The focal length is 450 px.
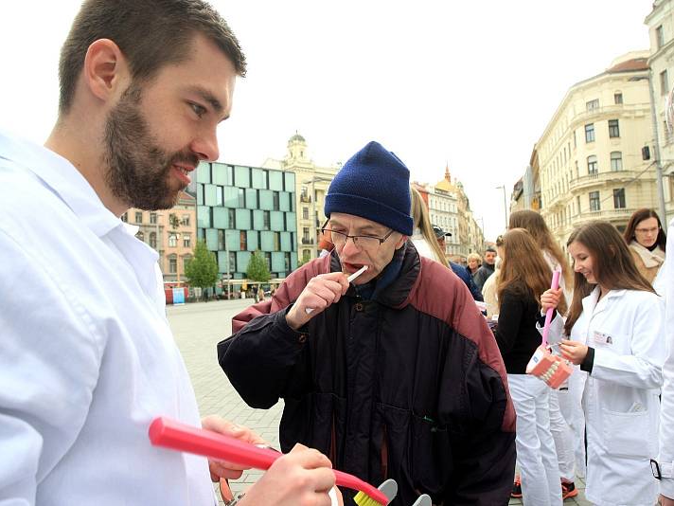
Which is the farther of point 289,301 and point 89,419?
point 289,301

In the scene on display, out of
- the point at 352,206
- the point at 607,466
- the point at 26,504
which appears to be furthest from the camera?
the point at 607,466

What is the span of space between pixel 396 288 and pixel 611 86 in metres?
55.4

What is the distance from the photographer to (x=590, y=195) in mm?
48296

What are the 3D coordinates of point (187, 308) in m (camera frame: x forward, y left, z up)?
(38.03, 12.50, -4.66)

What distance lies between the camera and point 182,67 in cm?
116

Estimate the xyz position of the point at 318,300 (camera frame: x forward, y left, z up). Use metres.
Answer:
(1.61, 0.07, -0.17)

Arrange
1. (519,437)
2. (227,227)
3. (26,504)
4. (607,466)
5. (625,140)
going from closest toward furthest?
(26,504) → (607,466) → (519,437) → (625,140) → (227,227)

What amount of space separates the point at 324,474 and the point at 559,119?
64461mm

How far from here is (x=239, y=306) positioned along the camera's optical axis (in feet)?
116

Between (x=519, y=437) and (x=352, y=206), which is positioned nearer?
(x=352, y=206)

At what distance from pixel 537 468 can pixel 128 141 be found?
361 cm

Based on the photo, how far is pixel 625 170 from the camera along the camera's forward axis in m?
46.0

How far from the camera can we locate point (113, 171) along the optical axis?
111cm

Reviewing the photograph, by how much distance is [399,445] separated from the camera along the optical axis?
170cm

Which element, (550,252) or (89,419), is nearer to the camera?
(89,419)

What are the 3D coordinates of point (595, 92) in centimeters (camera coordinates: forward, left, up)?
(4770, -2781, 1721)

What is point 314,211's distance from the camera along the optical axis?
251 feet

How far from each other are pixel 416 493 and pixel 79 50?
180 centimetres

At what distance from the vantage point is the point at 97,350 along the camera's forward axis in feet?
2.52

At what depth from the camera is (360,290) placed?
1929mm

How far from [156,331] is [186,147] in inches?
20.3

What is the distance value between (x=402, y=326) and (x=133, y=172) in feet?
3.77
